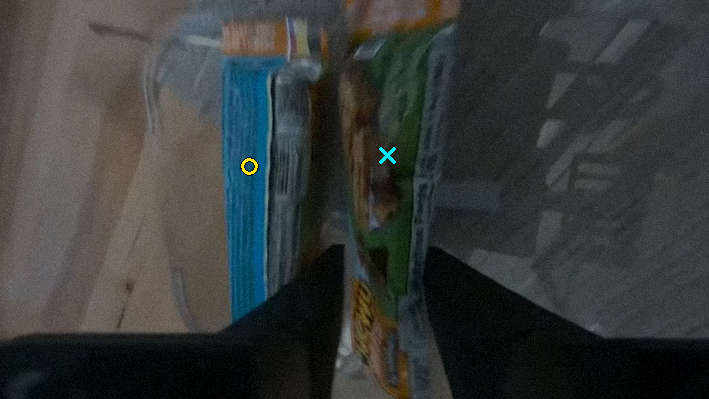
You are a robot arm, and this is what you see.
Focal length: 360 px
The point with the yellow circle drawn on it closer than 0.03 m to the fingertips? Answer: no
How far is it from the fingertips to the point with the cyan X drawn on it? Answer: approx. 0.037 m
